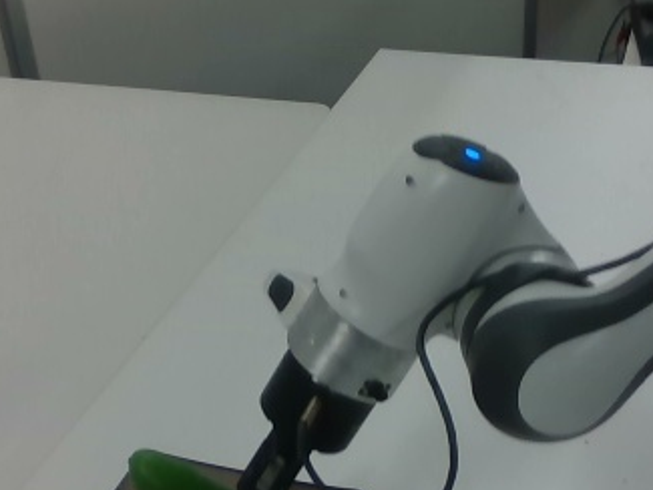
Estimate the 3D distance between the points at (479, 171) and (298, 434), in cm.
22.0
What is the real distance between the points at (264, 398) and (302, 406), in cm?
3.7
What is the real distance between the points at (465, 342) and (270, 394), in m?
0.146
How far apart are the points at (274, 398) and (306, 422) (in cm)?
3.0
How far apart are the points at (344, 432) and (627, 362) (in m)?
0.209
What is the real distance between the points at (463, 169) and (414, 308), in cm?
9.6
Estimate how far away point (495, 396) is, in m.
0.761
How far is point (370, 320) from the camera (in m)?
0.805
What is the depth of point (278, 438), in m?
0.861
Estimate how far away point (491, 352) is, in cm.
75.4
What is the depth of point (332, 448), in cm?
86.7
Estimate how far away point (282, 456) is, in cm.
86.5
